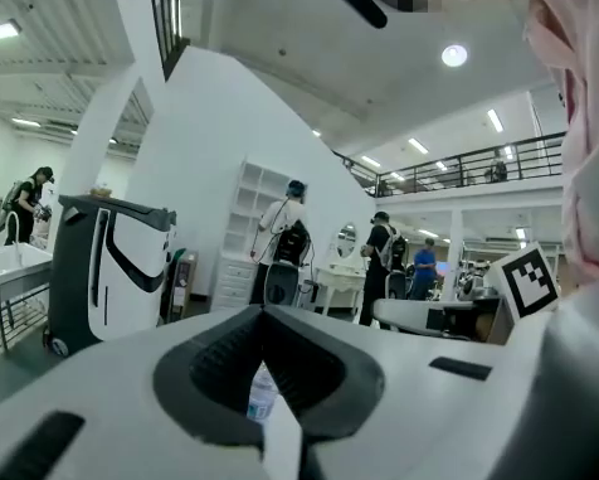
Work out which of the spot at pixel column 409, row 62 and the spot at pixel column 215, row 77 is closer to the camera. The spot at pixel column 215, row 77.
How far off is the spot at pixel column 331, row 98 from whoever took this picture? 4.76 metres.
Depth ordering question: the spot at pixel column 103, row 228 in front of the spot at pixel column 207, row 304 relative to the camera? True or false? True.
How far into the scene is the spot at pixel column 235, row 299, counting from the camera? 1.90 metres.
